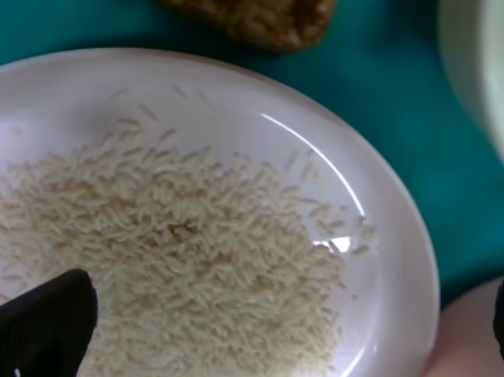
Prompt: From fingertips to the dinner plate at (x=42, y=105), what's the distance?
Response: around 91 mm

